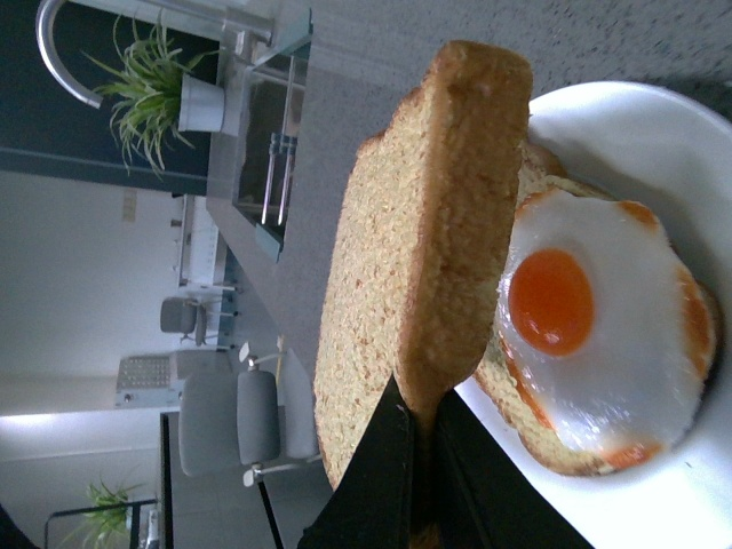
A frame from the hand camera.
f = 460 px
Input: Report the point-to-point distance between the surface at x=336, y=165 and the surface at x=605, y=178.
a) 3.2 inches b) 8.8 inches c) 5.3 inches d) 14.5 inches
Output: d)
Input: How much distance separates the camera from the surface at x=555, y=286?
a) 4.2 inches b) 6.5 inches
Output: b)
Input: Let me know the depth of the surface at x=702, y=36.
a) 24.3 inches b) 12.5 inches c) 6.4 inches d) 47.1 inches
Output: c)
